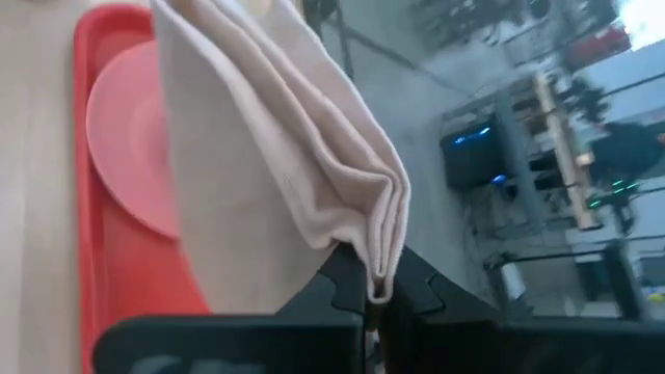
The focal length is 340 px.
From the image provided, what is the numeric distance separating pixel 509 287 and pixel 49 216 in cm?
325.6

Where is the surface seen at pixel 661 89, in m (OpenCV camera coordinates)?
(2.758, -0.810, 2.793)

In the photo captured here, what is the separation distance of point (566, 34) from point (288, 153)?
409.6 centimetres

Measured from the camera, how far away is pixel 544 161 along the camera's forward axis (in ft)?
8.497

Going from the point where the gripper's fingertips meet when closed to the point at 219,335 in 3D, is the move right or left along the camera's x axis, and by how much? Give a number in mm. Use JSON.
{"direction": "left", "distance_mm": 22}

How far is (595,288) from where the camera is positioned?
299.9 centimetres

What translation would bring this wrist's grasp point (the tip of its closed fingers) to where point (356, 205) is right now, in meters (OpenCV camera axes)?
(-0.003, -0.013, -0.002)

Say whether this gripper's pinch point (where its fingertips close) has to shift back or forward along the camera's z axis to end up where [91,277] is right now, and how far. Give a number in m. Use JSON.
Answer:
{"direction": "forward", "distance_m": 0.177}

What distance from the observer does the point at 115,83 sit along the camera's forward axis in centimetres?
33.9

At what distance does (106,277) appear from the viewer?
31.0 cm

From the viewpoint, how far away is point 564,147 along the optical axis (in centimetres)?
237.6

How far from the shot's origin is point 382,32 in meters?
2.712

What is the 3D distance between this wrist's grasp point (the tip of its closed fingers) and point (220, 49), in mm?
85

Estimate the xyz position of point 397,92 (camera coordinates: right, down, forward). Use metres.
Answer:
(0.513, -0.732, 2.624)

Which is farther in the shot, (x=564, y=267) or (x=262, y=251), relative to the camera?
(x=564, y=267)

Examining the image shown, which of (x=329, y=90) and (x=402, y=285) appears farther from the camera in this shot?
(x=329, y=90)

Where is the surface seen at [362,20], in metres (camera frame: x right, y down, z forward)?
(0.229, -1.254, 2.522)

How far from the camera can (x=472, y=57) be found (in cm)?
403.2

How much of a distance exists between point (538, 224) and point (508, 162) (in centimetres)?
53.4

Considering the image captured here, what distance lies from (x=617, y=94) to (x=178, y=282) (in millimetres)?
3855

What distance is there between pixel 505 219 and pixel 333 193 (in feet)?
11.214

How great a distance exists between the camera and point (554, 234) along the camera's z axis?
3.001 meters

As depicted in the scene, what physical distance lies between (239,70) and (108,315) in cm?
29.6

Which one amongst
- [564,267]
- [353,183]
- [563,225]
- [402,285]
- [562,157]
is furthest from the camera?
[564,267]

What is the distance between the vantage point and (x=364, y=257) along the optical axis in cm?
8.1

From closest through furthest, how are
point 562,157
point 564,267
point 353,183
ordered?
point 353,183, point 562,157, point 564,267

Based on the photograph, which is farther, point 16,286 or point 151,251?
point 151,251
